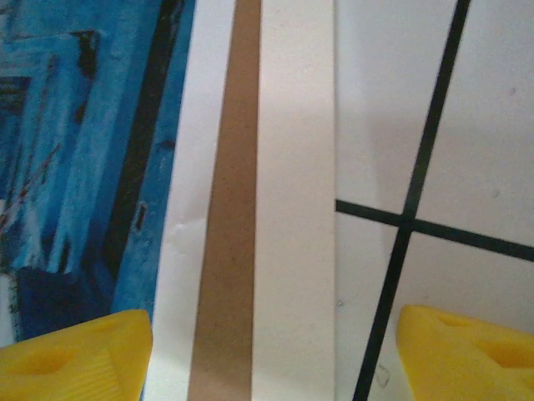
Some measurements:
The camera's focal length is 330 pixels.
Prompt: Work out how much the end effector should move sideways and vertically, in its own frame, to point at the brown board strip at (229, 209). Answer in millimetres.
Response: 15 mm left; 21 mm up.

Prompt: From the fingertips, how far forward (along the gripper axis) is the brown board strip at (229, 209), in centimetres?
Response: 3.1 cm.

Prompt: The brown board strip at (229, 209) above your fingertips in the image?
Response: Yes.

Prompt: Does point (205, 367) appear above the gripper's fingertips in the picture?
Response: No.

